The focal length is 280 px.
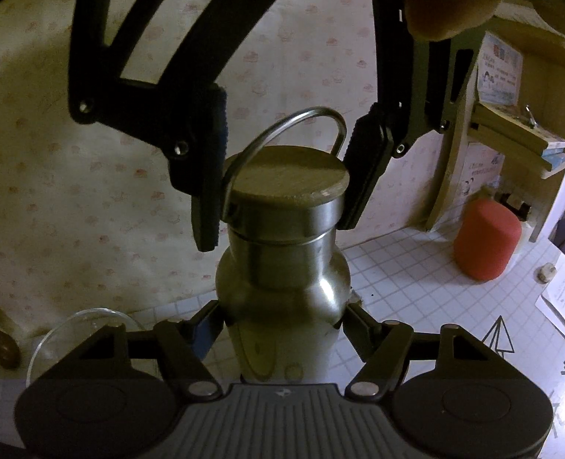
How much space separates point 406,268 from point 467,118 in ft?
0.63

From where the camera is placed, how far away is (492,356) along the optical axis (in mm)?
60

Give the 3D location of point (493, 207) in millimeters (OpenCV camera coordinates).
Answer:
(242, -29, 246)

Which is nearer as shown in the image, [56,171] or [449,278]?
[56,171]

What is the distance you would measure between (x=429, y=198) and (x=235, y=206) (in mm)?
331

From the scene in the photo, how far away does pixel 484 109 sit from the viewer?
0.741 ft

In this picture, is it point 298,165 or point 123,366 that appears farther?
point 298,165

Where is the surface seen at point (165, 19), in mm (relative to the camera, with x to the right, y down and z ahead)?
(-70, -126, 117)

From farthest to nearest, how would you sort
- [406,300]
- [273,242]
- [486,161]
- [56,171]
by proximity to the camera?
[486,161]
[406,300]
[56,171]
[273,242]

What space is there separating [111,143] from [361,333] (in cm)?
18.4

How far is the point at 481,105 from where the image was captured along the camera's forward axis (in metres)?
0.23

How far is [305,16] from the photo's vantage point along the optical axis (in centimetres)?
14.8

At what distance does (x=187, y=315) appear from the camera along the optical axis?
0.24 meters

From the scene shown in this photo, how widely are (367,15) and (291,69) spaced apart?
8.4 cm

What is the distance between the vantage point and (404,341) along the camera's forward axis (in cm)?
8.1

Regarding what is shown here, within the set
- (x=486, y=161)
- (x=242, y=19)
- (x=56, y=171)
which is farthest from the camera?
(x=486, y=161)

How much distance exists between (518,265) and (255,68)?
398 mm

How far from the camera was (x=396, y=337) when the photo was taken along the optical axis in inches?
3.30

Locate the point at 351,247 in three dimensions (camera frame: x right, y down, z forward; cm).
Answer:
(8.3, 2.1, 32.1)

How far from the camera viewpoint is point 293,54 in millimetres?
165

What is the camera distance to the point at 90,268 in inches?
7.79

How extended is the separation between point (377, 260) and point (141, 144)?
0.856 feet

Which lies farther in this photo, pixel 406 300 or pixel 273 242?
pixel 406 300
